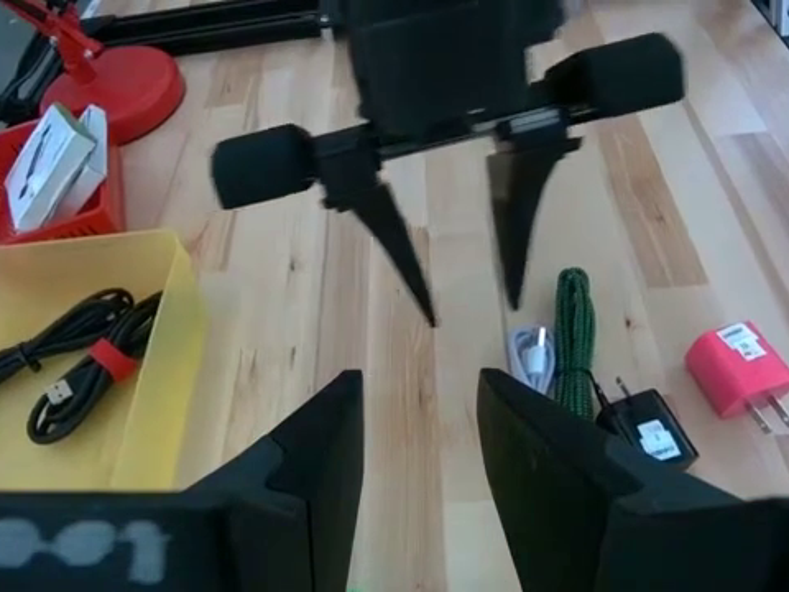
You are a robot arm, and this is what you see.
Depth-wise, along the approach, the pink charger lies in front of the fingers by 5.9 inches.
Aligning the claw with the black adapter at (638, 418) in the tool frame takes 4.8 inches to the right and 3.6 inches down.
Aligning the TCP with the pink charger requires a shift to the right.
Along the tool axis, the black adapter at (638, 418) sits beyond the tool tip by 5.4 inches.
